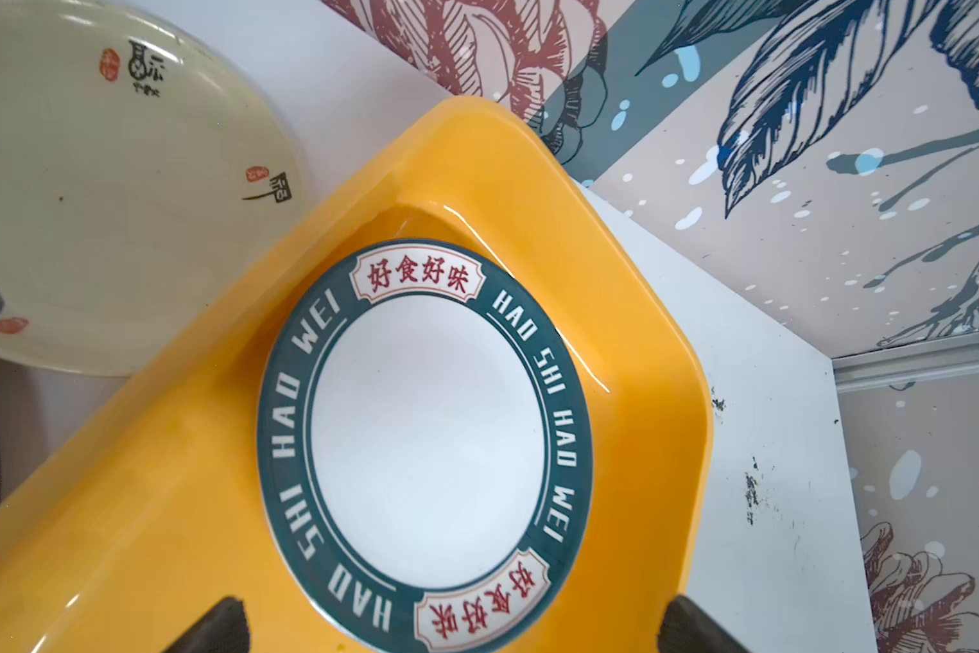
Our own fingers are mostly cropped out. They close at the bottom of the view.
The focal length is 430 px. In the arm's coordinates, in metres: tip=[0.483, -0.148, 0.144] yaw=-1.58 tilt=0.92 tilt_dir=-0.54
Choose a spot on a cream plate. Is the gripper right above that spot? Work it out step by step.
Cream plate: at (57, 182)
Going straight down, the gripper lands at: (321, 575)
Error right in the picture: about -0.105 m
Error up in the picture: about 0.140 m
Picture right, in the arm's axes = (cos(yaw), sin(yaw)) = (cos(-1.58), sin(-1.58)) = (-0.009, -1.000)
Picture up, in the arm's axes = (-sin(yaw), cos(yaw)) = (1.000, -0.009)
Move = error right * picture right + error up * picture up = -0.105 * (-0.009, -1.000) + 0.140 * (1.000, -0.009) = (0.141, 0.104) m
Target = tip + move = (0.483, -0.148) + (0.141, 0.104) = (0.624, -0.044) m
Distance to move = sqrt(0.141^2 + 0.104^2) = 0.175 m
Lined up (within 0.02 m)? 0.175 >= 0.02, so no
